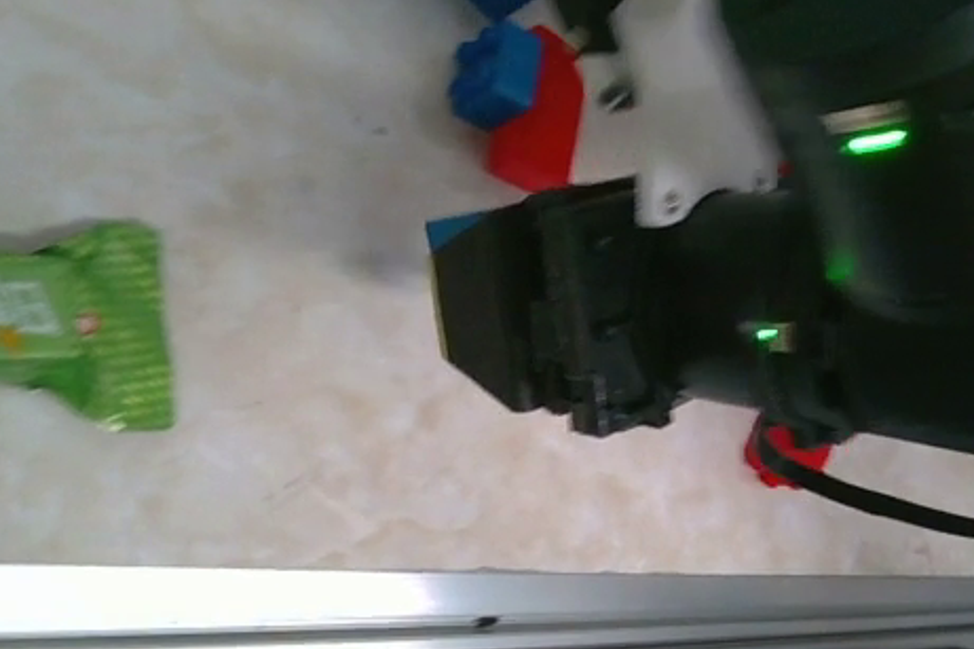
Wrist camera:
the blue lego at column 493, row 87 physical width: 3.5 cm.
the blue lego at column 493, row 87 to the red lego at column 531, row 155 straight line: 3.3 cm.
